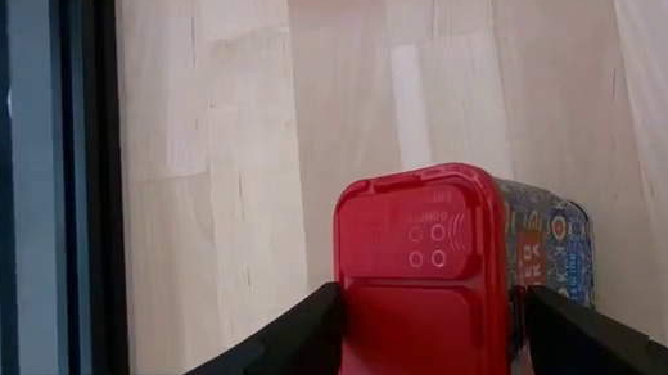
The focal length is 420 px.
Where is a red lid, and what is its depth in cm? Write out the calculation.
Pixel: (420, 218)
Edge pixels: (349, 312), (507, 309)
Apparent span = sqrt((507 - 349)^2 + (312 - 309)^2) = 158 px
Physical span: about 3.8 cm
Depth = focal length * physical span / apparent span = 420 * 3.8 / 158 = 10.1 cm
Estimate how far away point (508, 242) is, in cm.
9.4
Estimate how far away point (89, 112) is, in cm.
21.0
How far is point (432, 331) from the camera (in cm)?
9.1
